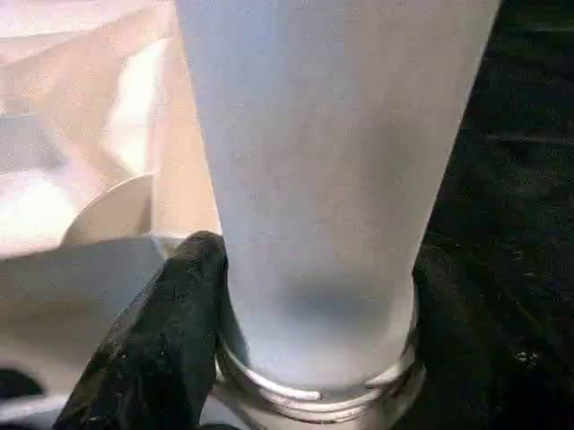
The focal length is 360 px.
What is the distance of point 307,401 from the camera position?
82 mm

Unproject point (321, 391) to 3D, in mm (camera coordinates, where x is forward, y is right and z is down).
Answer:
(80, 8, 40)

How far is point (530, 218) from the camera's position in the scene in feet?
0.61

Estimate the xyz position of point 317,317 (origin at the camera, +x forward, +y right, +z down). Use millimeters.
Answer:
(70, 6, 20)

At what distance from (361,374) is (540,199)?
175 millimetres

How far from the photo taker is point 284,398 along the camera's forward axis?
3.28 inches

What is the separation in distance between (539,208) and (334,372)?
0.17 meters

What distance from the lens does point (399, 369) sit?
0.08 metres

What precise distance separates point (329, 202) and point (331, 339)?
3.4 centimetres

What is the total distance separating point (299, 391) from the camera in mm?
82

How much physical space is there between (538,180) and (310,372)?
0.20 m

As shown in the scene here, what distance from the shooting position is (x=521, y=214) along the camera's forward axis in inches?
7.40

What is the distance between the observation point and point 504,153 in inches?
8.93

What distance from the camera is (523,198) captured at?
0.20m

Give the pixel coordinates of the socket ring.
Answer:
(315, 395)
